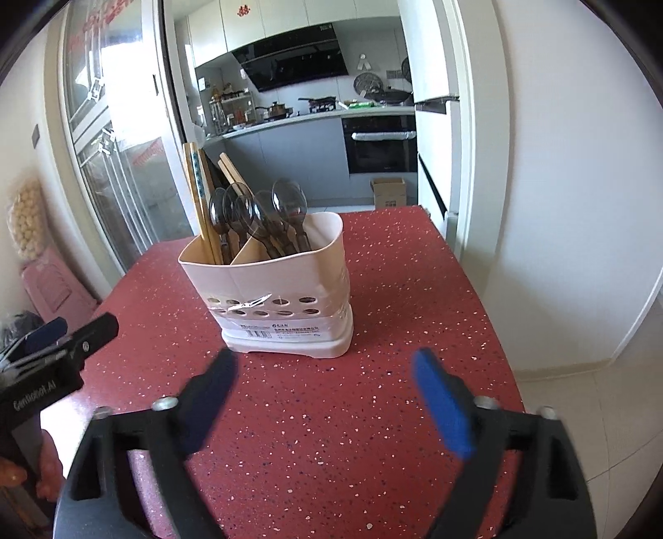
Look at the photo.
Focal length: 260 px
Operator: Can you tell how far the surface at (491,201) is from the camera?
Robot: about 35.8 centimetres
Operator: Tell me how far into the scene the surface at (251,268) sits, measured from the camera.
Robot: about 19.6 centimetres
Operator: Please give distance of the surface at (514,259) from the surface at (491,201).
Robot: about 14.2 centimetres
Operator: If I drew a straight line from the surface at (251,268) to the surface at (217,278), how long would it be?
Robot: about 3.9 centimetres
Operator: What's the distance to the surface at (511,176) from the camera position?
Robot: about 31.8 centimetres
